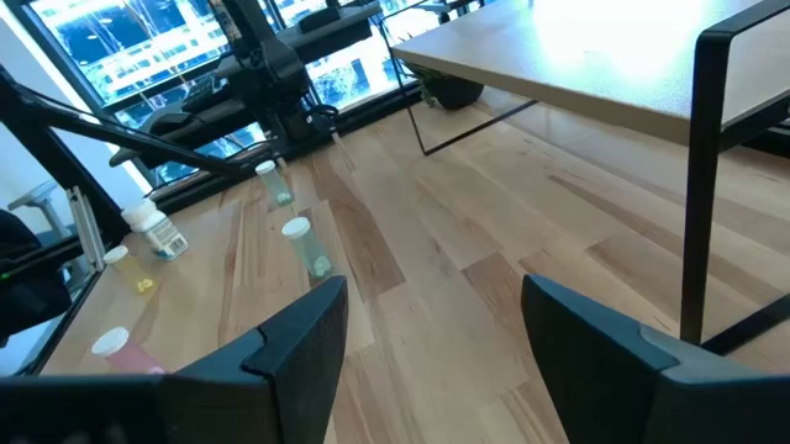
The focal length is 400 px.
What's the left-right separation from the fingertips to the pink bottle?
Left 0.244 metres.

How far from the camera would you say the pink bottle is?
0.321 metres.

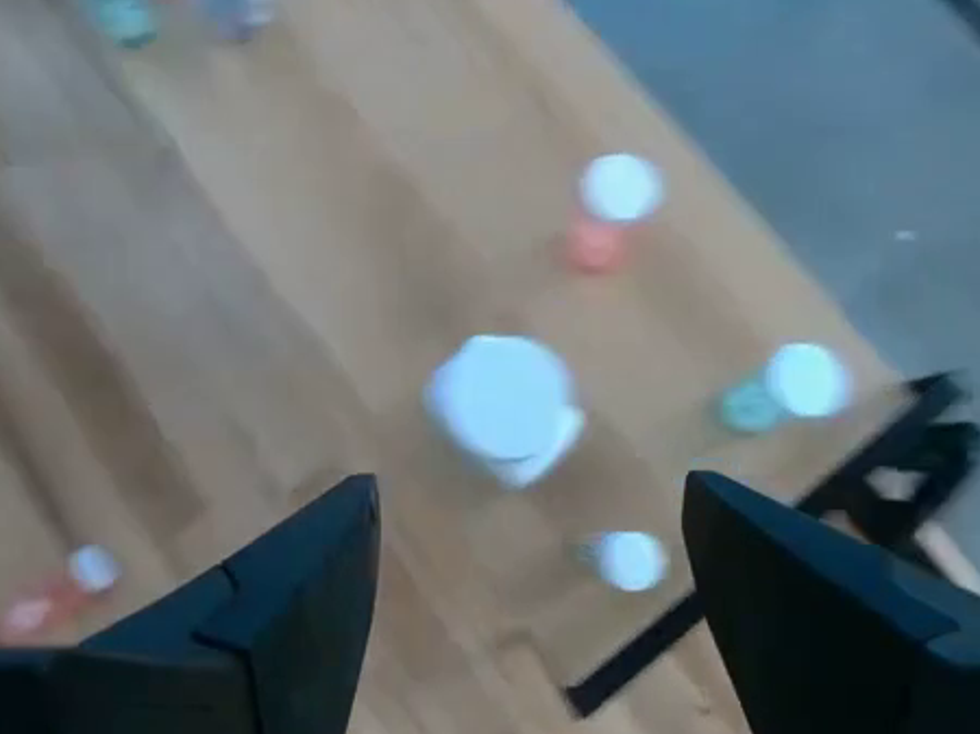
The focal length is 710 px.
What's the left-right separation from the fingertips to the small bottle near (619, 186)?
Right 0.042 metres.

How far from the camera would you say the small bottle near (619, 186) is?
0.261 metres.

